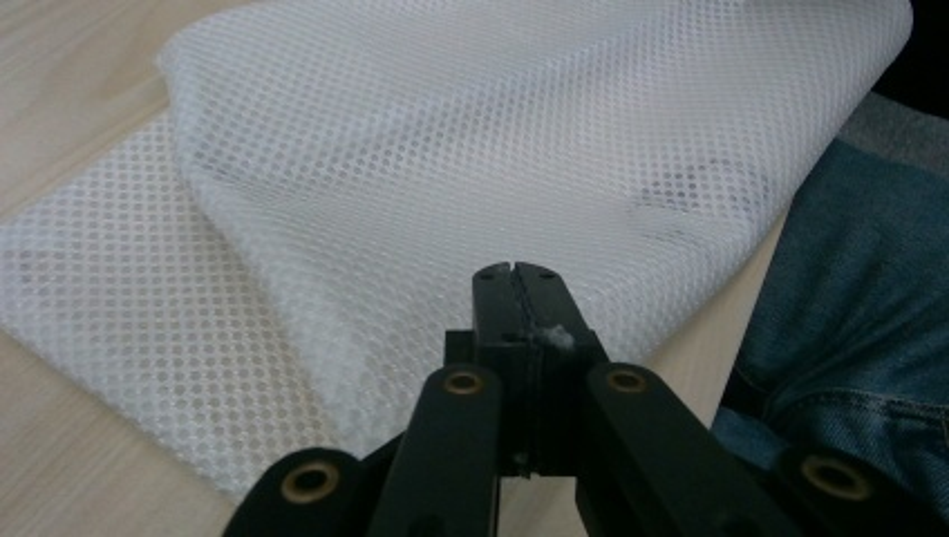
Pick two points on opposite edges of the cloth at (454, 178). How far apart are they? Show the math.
True size ≈ 34.9 cm
Opposite edges: (10, 329), (907, 25)
Size in pixels = √((907 - 10)² + (329 - 25)²) = 947 px
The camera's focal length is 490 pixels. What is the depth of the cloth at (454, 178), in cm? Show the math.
Depth = focal length · true size / size in pixels = 490 · 34.9 / 947 = 18.1 cm
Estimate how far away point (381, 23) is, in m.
0.214
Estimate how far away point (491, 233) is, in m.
0.165
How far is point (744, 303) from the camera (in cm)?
17.3
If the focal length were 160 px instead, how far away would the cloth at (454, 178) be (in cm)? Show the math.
Depth = focal length · true size / size in pixels = 160 · 34.9 / 947 = 5.9 cm
